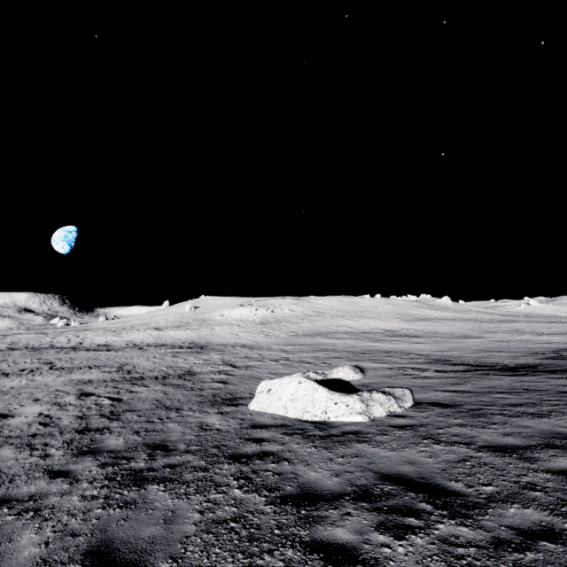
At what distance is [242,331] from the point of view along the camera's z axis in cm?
4606

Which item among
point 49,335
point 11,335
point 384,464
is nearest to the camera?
point 384,464

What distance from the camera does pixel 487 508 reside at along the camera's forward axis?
3.72 meters

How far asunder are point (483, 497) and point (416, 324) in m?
47.8

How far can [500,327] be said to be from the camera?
4369cm

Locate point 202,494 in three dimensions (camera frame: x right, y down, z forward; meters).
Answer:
(-1.32, 3.43, 4.61)

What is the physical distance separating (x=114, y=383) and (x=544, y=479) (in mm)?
17654

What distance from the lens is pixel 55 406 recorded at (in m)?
11.6

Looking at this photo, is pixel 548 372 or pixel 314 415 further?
pixel 548 372

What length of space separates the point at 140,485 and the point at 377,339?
1336 inches

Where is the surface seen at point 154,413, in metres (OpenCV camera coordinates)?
(-4.66, 4.69, 10.24)

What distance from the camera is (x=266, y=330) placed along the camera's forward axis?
151ft

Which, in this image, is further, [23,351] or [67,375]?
[23,351]

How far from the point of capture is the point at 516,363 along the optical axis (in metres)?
17.4

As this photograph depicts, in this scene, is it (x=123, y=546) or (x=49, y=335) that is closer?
(x=123, y=546)

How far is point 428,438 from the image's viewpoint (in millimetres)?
6273

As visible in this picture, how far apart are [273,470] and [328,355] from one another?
63.1 feet

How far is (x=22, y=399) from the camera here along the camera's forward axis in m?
12.9

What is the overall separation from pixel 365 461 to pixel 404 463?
0.69m

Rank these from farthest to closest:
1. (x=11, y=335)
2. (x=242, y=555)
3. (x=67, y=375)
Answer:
(x=11, y=335)
(x=67, y=375)
(x=242, y=555)

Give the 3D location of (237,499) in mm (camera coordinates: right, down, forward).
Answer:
(-707, 3344, 4395)

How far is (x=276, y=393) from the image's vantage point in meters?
9.72

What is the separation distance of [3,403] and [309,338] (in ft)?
98.7
